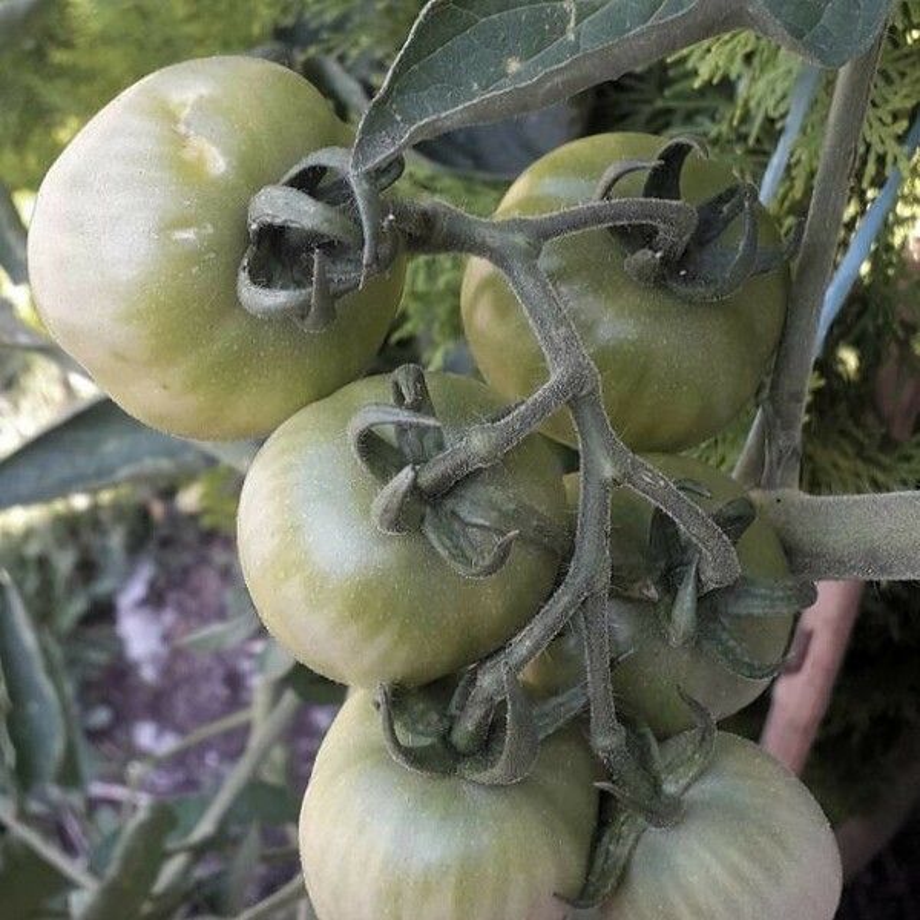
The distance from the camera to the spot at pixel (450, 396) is 33.6 cm.
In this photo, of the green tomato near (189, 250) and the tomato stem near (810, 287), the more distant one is the tomato stem.
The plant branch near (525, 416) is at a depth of 30.3 cm.
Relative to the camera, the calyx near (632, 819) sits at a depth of 34.5 cm.
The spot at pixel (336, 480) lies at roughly 32.5 cm from the camera.
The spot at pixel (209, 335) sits 33.2 cm from the camera.
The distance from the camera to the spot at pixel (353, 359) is 34.8 cm.
